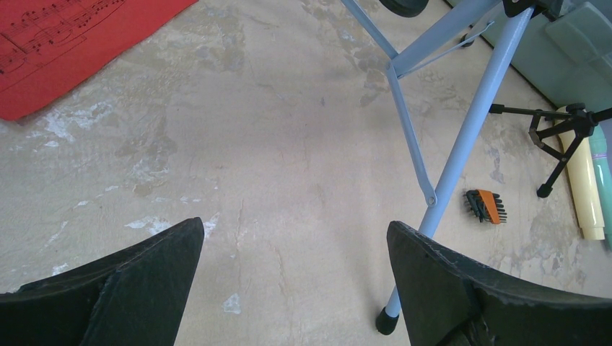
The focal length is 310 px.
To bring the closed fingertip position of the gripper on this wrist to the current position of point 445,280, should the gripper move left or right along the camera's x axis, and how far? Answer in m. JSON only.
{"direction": "right", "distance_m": 0.045}

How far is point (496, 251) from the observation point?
432mm

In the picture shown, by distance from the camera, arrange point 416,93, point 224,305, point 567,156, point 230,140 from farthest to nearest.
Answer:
point 567,156 > point 416,93 > point 230,140 > point 224,305

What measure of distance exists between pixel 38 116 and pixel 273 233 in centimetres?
21.7

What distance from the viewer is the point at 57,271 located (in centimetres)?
22.9

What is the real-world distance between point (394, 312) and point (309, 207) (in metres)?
0.134

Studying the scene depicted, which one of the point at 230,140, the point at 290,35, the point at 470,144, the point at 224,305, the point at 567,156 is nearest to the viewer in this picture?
the point at 470,144

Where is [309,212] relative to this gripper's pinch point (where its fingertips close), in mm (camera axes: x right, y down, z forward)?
(7, 15, 178)

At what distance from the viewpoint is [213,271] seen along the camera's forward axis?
0.900ft

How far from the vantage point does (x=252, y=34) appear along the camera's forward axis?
34.5 cm

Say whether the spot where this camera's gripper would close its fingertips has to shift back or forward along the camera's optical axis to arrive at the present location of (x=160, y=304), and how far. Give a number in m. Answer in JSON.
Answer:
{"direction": "back", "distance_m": 0.044}

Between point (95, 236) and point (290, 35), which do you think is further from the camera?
point (290, 35)

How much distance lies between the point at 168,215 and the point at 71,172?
0.081 metres

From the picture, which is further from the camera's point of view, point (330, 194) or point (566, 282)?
point (566, 282)

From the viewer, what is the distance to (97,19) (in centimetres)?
27.9

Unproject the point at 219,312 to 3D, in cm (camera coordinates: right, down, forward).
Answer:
(-7.9, 12.0, 26.9)

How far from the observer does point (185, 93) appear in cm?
29.9

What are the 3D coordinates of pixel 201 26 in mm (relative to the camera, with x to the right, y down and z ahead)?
(-113, -154, 322)

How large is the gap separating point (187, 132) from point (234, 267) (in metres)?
0.133

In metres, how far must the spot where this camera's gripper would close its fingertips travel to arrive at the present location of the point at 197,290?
0.165

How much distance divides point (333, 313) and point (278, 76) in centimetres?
25.8

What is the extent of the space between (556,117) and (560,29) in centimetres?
12.8

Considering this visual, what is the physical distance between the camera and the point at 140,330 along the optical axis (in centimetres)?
9.2

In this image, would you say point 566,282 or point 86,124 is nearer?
point 86,124

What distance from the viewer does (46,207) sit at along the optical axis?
0.770 ft

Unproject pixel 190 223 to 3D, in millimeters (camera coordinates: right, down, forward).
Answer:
(-51, 21, 133)

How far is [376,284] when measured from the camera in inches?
13.39
